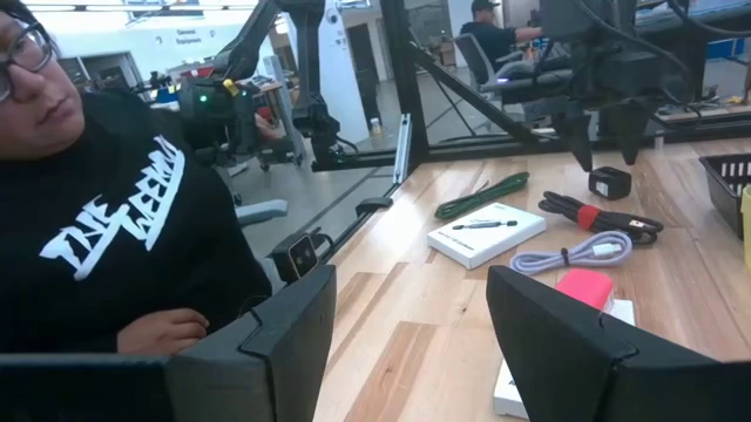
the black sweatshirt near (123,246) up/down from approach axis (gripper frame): 12.0 centimeters down.
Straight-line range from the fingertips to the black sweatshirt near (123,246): 40.6 centimeters.
